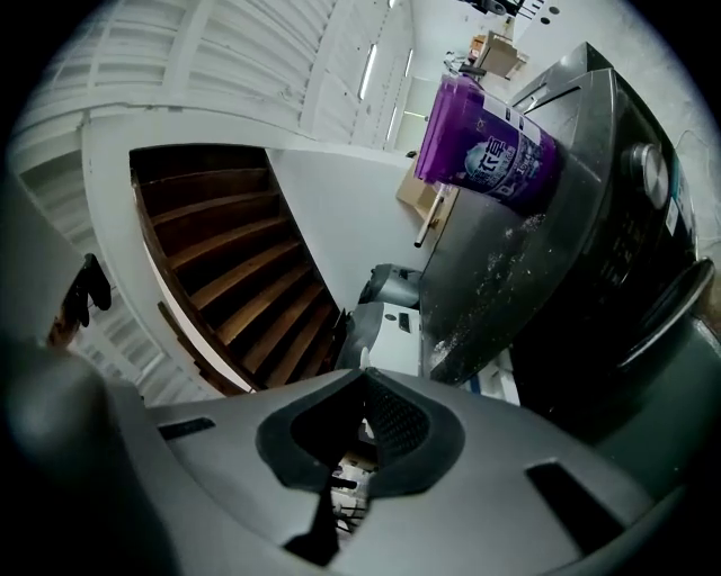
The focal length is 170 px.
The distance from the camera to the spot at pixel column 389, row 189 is 1.38m.
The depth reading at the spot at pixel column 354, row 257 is 1.75m.
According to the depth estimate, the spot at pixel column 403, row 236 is 1.55m from the camera.
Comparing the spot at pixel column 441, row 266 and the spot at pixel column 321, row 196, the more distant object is the spot at pixel column 321, row 196.
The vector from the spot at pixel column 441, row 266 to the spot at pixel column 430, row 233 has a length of 1.13m.
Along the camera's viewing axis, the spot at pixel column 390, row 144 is 4.51m out.
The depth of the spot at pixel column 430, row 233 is 1.47m.
